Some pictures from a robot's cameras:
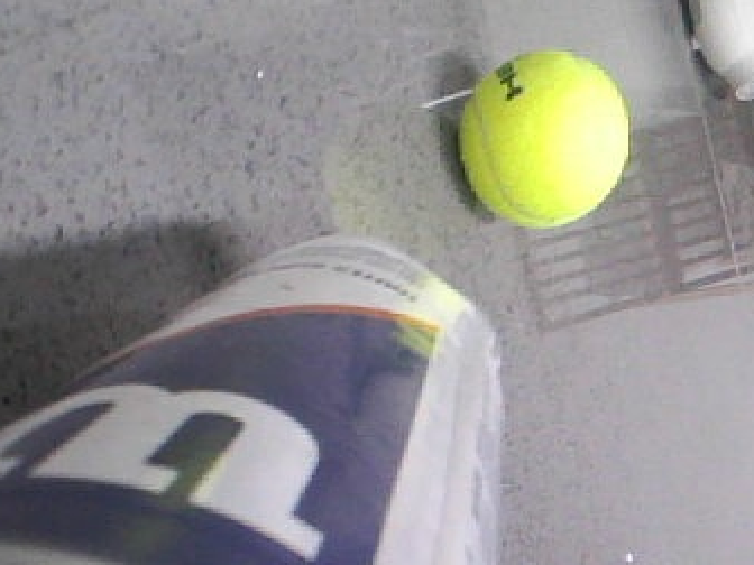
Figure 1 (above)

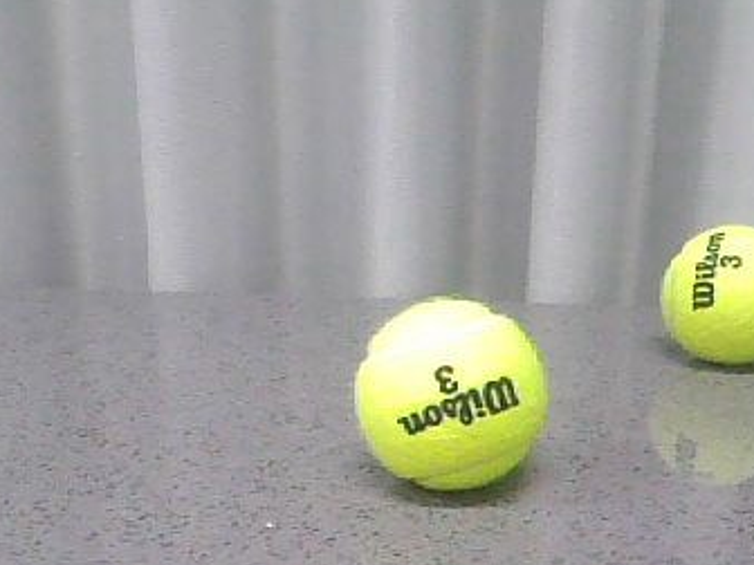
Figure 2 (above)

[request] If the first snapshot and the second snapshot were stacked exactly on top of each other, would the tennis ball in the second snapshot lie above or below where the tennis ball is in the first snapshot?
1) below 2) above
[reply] 1
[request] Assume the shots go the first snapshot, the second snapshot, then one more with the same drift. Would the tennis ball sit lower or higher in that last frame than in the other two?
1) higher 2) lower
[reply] 2
